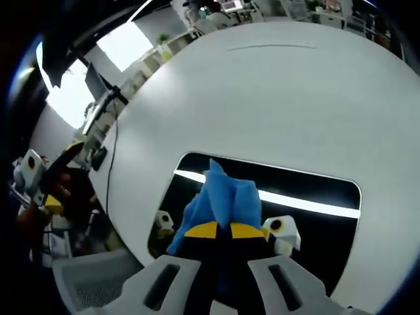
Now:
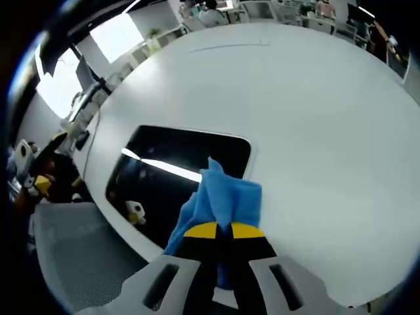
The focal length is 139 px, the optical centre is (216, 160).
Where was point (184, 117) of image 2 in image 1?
[262, 146]
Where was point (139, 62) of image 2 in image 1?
[152, 69]
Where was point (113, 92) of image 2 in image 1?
[130, 102]
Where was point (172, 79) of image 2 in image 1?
[214, 86]
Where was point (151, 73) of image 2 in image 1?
[177, 77]
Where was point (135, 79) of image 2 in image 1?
[157, 86]
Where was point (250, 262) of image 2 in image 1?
on the gripper
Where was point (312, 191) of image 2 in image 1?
[388, 229]
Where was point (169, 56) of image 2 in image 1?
[195, 58]
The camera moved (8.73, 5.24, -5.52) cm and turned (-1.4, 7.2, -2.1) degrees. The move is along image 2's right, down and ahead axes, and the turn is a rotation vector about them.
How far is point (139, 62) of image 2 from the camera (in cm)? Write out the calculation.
Same point in image 1: (152, 69)
Lens distortion: too large to triangulate
Estimated depth ≈ 262.4 cm
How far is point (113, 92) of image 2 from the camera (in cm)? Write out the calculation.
Same point in image 1: (130, 102)
Lens distortion: too large to triangulate
Estimated depth ≈ 50.0 cm
